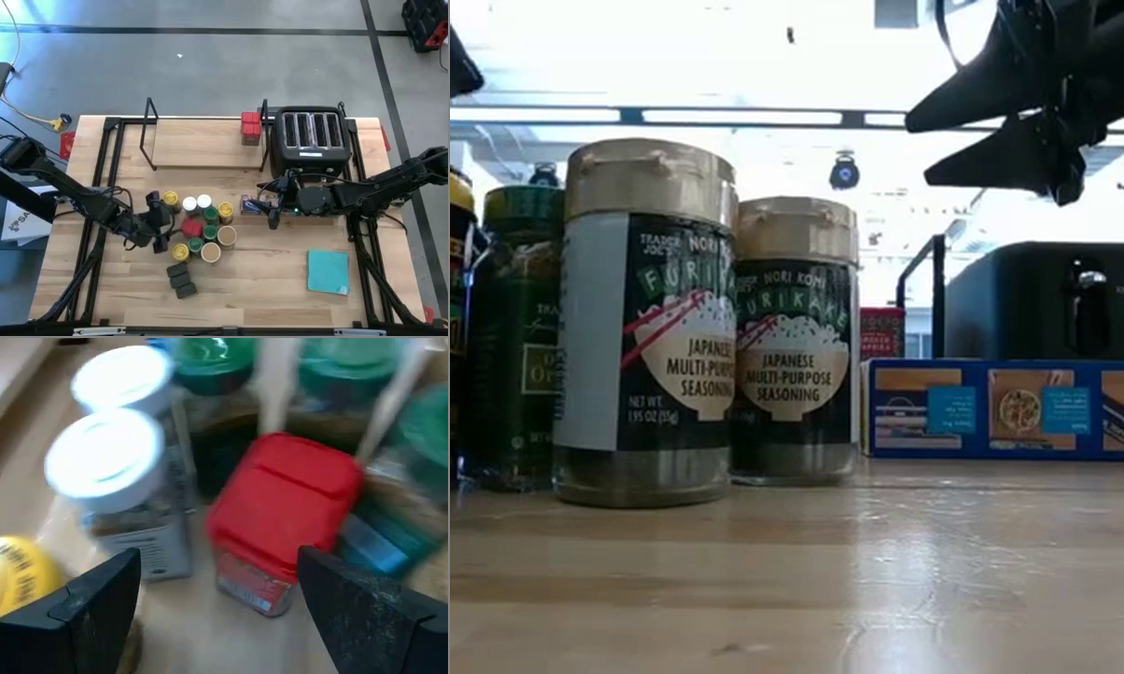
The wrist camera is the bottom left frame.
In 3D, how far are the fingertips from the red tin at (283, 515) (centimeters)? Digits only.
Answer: 4.0
